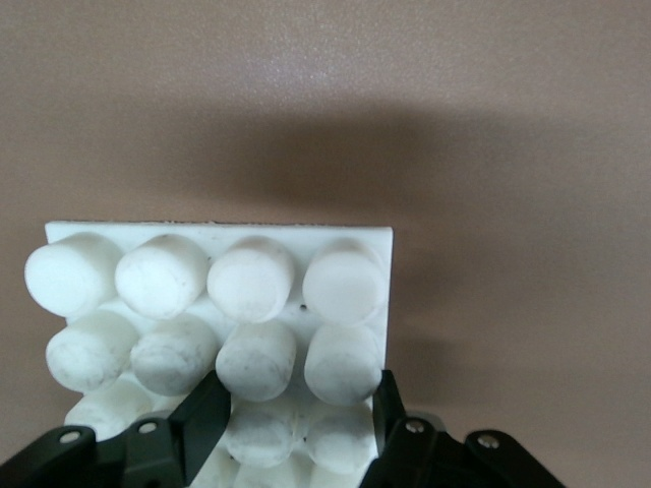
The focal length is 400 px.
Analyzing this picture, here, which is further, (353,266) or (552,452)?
(552,452)

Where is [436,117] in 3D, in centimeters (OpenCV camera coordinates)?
(3.6, -4.3, 13.2)

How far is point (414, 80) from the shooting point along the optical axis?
0.422 ft

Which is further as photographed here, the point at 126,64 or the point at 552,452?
the point at 552,452

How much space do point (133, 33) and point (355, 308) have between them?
0.118 m

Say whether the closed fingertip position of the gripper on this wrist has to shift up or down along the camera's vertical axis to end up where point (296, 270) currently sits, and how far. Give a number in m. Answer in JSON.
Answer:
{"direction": "up", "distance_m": 0.050}

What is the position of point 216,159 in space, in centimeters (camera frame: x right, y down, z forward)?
(-4.0, -3.1, 14.1)

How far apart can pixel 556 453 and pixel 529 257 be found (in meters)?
0.093

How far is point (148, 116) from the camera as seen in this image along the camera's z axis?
138 mm

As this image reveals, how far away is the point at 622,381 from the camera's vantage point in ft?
0.513

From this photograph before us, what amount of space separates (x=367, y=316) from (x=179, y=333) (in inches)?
2.73

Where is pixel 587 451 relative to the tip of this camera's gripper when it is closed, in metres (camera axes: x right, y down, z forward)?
(0.122, 0.029, 0.004)

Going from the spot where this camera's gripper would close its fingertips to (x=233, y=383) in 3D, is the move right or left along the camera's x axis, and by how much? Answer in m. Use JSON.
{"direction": "left", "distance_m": 0.023}

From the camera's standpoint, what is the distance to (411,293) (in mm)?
152

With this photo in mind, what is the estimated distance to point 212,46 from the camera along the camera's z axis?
12.9 centimetres

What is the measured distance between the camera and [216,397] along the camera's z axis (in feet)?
0.459

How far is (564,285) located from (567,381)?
0.043 meters

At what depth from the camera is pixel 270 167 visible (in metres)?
0.141

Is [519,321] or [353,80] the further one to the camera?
[519,321]

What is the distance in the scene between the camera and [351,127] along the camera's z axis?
0.441 feet

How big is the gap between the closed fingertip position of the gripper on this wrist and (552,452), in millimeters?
112

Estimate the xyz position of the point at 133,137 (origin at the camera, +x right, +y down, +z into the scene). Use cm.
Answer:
(-7.0, -3.9, 14.0)

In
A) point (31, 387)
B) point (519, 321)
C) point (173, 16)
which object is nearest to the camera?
point (173, 16)

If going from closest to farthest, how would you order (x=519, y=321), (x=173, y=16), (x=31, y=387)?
(x=173, y=16) < (x=519, y=321) < (x=31, y=387)

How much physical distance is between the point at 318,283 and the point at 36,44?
12.6 cm

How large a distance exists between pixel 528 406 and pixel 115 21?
21.2 cm

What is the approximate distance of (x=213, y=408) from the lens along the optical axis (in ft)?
0.451
